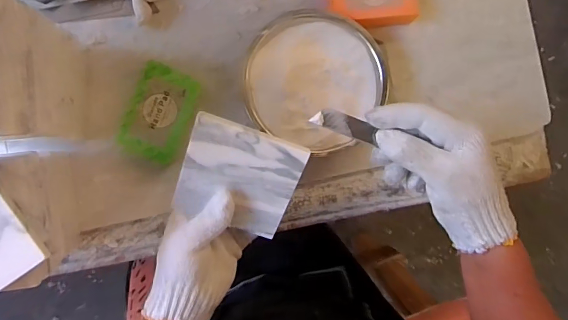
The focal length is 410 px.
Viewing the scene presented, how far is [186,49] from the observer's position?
0.452 m

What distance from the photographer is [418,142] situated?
13.44 inches

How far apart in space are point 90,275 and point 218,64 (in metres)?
1.019

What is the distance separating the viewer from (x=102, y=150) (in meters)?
0.439

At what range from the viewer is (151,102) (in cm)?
42.2

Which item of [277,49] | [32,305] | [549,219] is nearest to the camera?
[277,49]

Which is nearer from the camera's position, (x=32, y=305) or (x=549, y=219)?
(x=32, y=305)

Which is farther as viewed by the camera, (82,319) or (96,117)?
(82,319)

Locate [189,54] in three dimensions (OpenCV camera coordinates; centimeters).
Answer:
(-10.3, -11.5, 45.2)

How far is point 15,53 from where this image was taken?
0.297m

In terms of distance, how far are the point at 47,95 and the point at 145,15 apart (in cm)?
15.0

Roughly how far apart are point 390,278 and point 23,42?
0.867m

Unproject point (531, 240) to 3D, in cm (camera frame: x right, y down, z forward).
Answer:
(89.3, 29.0, 148.8)

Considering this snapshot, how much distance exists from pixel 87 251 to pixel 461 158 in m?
0.388

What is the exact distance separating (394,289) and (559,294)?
922 millimetres

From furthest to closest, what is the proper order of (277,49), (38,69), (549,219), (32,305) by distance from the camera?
(549,219) > (32,305) > (277,49) > (38,69)

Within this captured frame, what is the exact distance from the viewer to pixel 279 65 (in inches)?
16.75

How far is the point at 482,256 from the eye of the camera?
352 mm

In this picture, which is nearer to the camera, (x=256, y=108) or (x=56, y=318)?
(x=256, y=108)

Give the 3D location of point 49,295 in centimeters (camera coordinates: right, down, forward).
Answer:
(-68.7, 39.6, 121.1)

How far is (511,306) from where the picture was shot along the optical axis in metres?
0.366

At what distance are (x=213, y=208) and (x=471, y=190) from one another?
0.216m

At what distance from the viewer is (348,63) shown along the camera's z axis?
439mm
